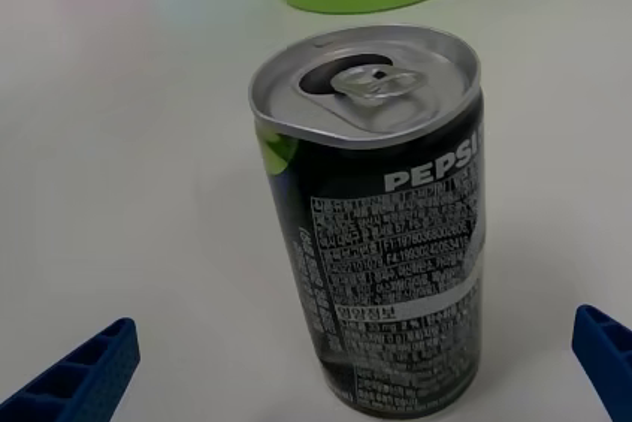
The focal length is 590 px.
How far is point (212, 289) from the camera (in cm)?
22.5
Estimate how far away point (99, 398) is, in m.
0.12
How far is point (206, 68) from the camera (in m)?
0.38
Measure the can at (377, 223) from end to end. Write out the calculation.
Real span ≈ 11.0 cm
Edge pixels: (359, 28), (395, 418)
Span in pixels = √((395 − 359)² + (418 − 28)²) = 392 px
